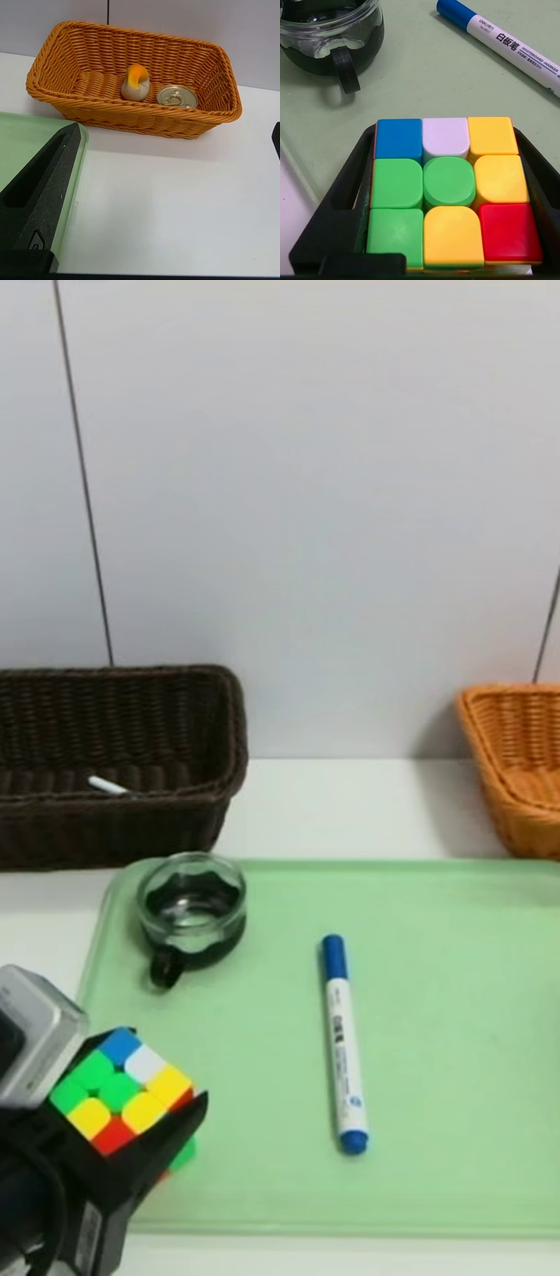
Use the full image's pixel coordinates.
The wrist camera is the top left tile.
Question: What would the orange basket seen at <135, 112> measure tip to tip? Use inches. Round it. Answer in JSON.
Answer: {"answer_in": 12}

Question: Please report the distance between the lens and the bun seen at <135, 82>. Use inches. Round it. Answer in JSON.
Answer: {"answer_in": 16}

